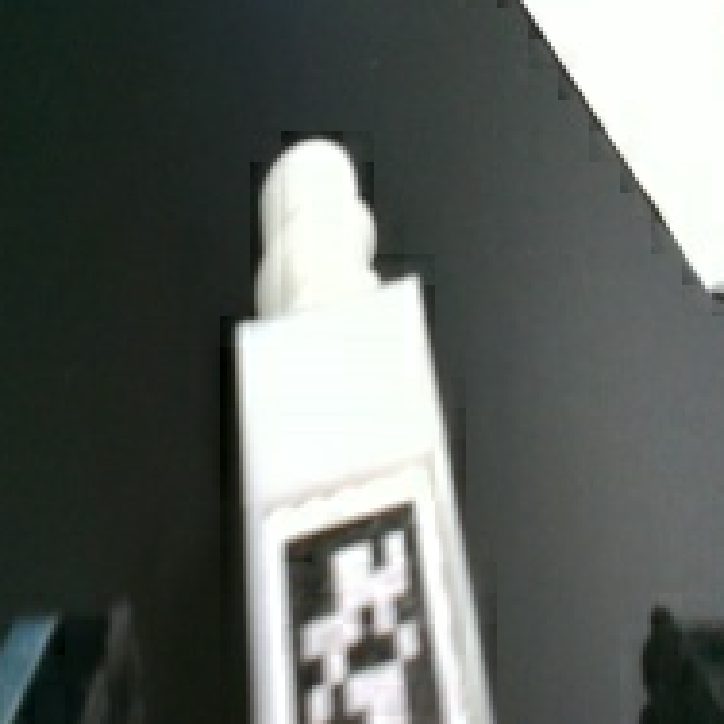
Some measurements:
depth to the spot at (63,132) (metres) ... 0.155
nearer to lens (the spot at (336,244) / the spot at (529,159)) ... spot at (336,244)
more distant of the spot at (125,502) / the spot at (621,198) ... spot at (621,198)
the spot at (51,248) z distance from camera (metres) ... 0.143
